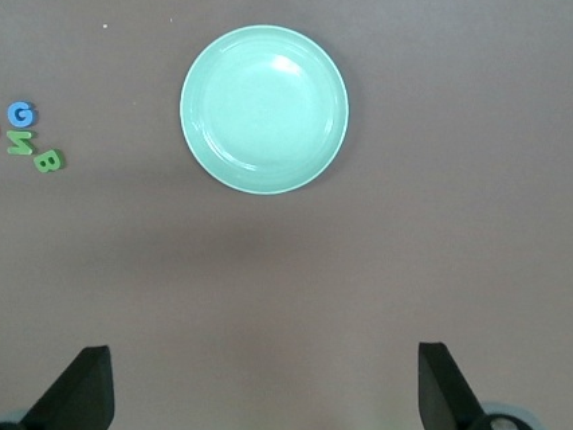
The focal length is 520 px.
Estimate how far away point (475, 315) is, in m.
0.671
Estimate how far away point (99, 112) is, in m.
0.643
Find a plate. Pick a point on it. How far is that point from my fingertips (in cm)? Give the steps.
Where the fingertips would meet: at (265, 354), depth ≈ 16.4 cm
Plate: at (265, 109), depth ≈ 63.1 cm
Forward = object depth - fingertip depth = 63.1 - 16.4 = 46.7 cm
Right of the fingertips ≈ -3.1 cm
Down from the fingertips ≈ -12.7 cm
Straight-line distance = sqrt(forward^2 + right^2 + down^2) = sqrt(46.7^2 + (-3.1)^2 + (-12.7)^2) = 48.5 cm
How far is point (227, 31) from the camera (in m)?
0.620
